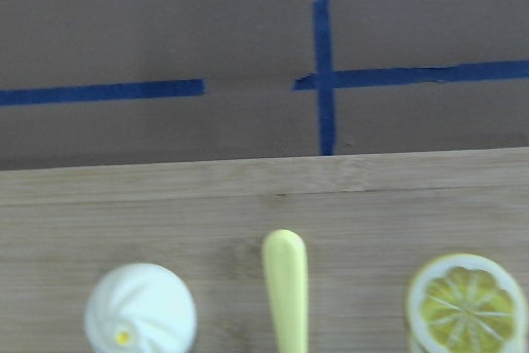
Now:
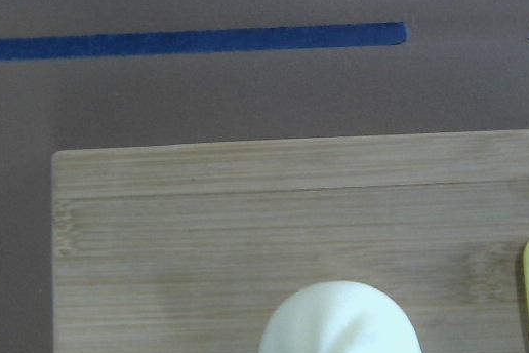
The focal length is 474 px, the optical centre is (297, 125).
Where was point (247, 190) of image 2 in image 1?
[89, 202]
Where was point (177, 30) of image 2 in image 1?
[50, 87]
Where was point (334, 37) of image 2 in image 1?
[155, 91]
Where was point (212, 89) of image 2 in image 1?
[75, 129]
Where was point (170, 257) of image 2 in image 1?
[43, 245]
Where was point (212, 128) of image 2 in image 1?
[76, 156]
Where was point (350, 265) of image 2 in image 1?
[156, 252]
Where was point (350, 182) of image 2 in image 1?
[155, 196]
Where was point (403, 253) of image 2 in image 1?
[190, 244]
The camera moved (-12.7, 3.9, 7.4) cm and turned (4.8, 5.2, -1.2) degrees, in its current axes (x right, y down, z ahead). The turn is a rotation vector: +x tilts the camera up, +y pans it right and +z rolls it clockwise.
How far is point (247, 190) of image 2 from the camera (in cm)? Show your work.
Match in image 1: (89, 202)
Lens distortion: small
Without the rotation = (89, 202) rotated by (-4.8, -5.2, 1.2) degrees = (29, 243)
Parallax in x = 29 - 247 = -218 px
Pixels from centre = 29 - 297 = -268 px
Depth = (focal length × move right - pixels from centre × move ahead) / parallax = (474 × (-12.7) - (-268) × 7.4) / (-218) = (-6019.8 - (-1983.2)) / (-218) = -4036.6 / (-218) = 18.5 cm
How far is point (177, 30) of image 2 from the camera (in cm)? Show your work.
Match in image 1: (50, 87)
Lens distortion: small
Without the rotation = (50, 87) rotated by (-4.8, -5.2, 1.2) degrees = (-6, 120)
Parallax in x = -6 - 177 = -183 px
Pixels from centre = -6 - 297 = -303 px
Depth = (focal length × move right - pixels from centre × move ahead) / parallax = (474 × (-12.7) - (-303) × 7.4) / (-183) = (-6019.8 - (-2242.2)) / (-183) = -3777.6 / (-183) = 20.6 cm
